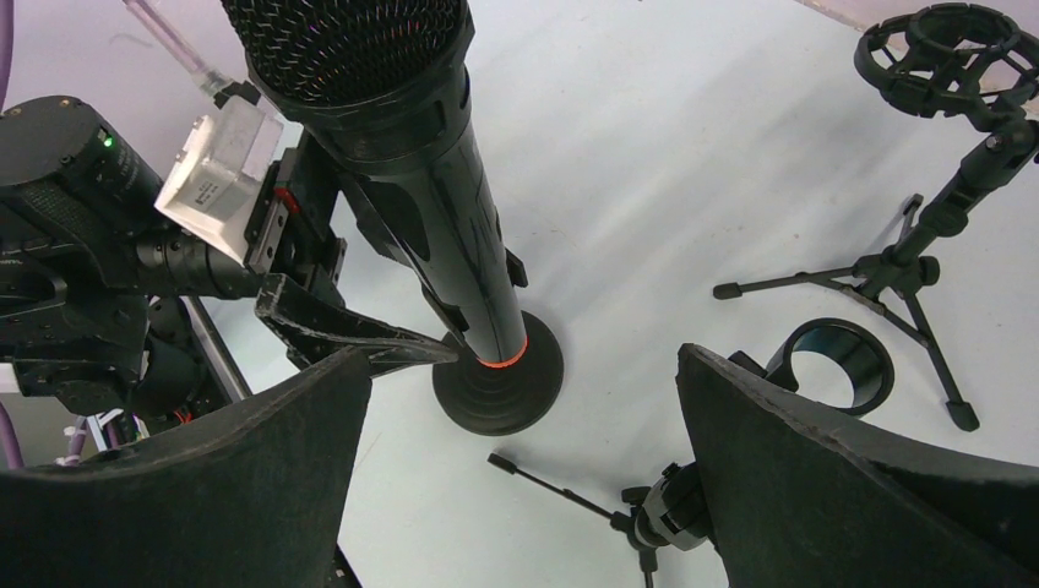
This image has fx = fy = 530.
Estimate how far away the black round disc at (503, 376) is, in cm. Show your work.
True span ≈ 10.9 cm
Opposite edges: (436, 396), (562, 360)
Span in the image = √((562 − 436)² + (396 − 360)²) = 131 px
Depth = focal length × true span / span in the image = 530 × 10.9 / 131 = 44.1 cm
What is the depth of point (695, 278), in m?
0.458
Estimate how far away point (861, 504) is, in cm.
6.9
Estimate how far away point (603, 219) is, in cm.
49.8
